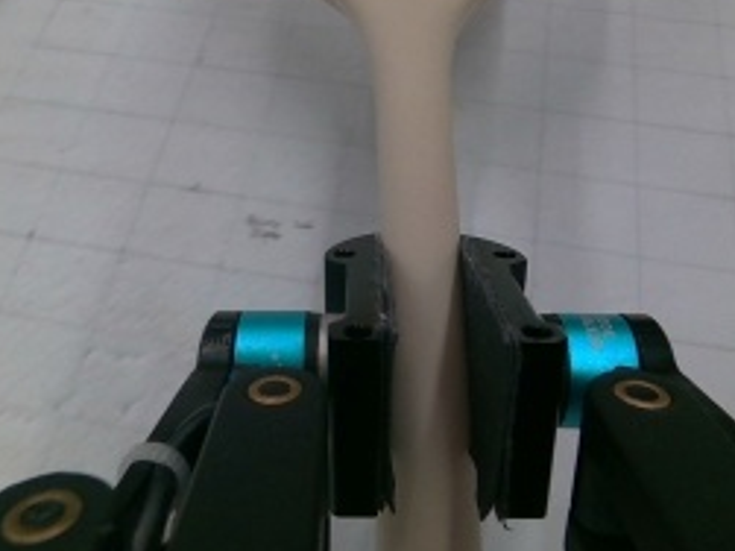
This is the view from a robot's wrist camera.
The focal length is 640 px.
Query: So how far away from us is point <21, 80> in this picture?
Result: About 6.8 in
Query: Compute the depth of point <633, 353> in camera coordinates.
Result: About 3.1 in
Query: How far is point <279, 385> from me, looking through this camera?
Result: About 2.8 in
